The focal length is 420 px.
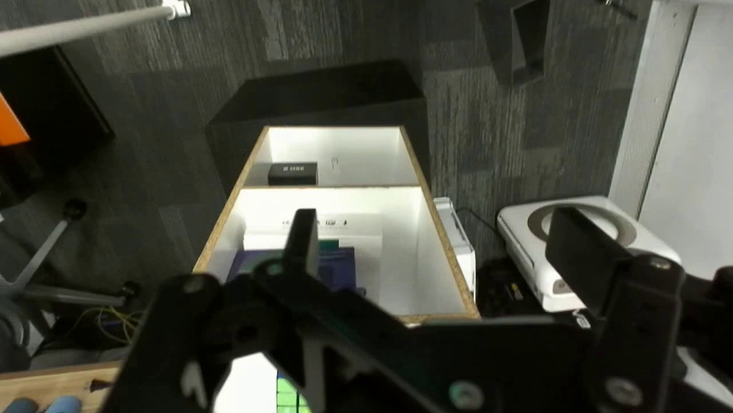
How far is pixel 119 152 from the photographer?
1.557 metres

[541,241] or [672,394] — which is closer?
[672,394]

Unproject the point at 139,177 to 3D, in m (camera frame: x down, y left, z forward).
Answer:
(-0.116, 0.872, 1.600)

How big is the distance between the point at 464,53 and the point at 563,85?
37.2 centimetres

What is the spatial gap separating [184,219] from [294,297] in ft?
5.692

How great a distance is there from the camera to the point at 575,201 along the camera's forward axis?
64.19 inches

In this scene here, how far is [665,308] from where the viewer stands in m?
0.091

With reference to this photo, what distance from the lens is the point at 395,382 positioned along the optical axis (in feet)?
0.242

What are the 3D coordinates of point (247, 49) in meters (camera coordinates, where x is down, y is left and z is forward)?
(-0.529, 0.403, 1.398)

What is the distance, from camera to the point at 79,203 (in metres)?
1.638

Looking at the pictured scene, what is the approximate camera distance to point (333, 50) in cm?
140.1

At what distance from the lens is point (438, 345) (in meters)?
0.078

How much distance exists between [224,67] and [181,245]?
75.4 centimetres

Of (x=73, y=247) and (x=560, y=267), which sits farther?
(x=73, y=247)

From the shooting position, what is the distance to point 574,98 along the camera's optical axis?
1.480 metres

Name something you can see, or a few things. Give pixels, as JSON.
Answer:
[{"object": "cube", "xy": [290, 396]}]

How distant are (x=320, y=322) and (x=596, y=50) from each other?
5.327 feet

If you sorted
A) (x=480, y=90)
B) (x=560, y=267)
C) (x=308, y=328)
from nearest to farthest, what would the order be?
(x=308, y=328)
(x=560, y=267)
(x=480, y=90)
